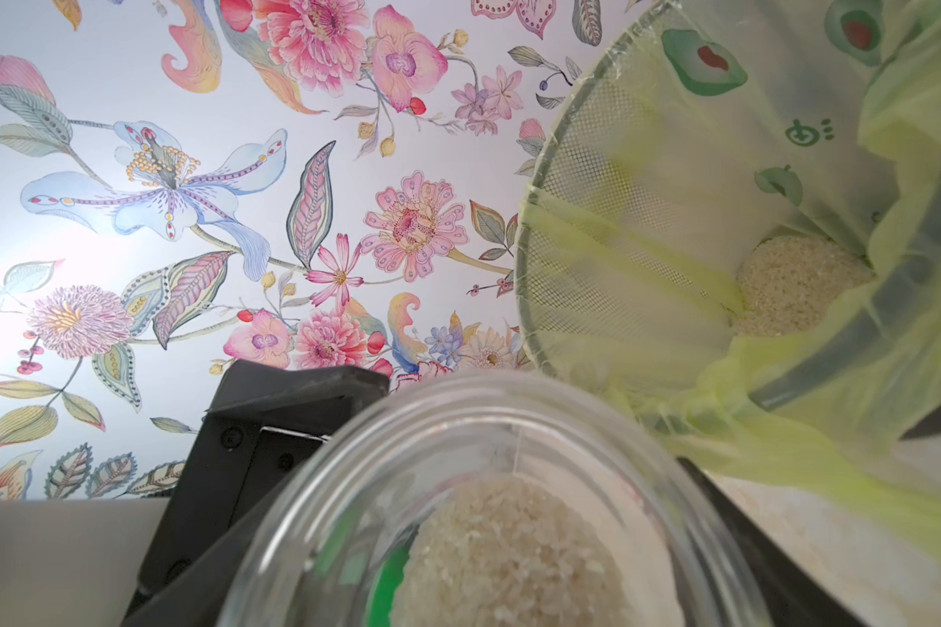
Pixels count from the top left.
What lateral offset separates the green bin @ (609,210) from the gripper's fingertips in centimeters?
Answer:
Right by 9.1 cm.
From the tips of the fingers, how far forward along the approach axis is the green bin @ (609,210) in centimeters?
Answer:
Roughly 23.2 cm.
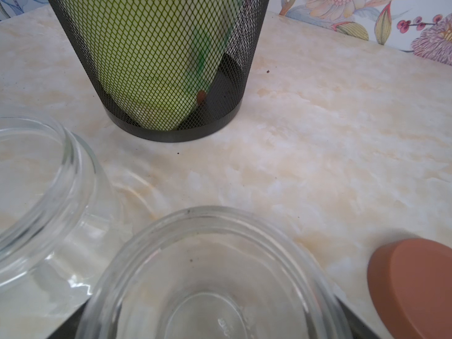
What lateral offset separates the loose reddish-brown lid @ (442,304) from the gripper's fingertips in centimeters?
Answer:
Right by 16.1 cm.
From the tips of the fingers, how far forward along the approach axis is the loose reddish-brown lid @ (442,304) in centimeters?
Answer:
Roughly 3.2 cm.
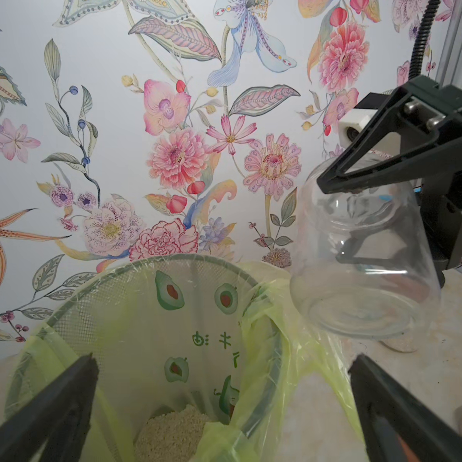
What lateral offset separates the moldy rice @ (170,432) from the gripper's fingertips in centimeters?
Answer:
Left by 7.8 cm.
From the tips of the fingers, how far forward along the approach axis is the moldy rice @ (170,432) in centimeters?
Answer:
Roughly 14.6 cm.
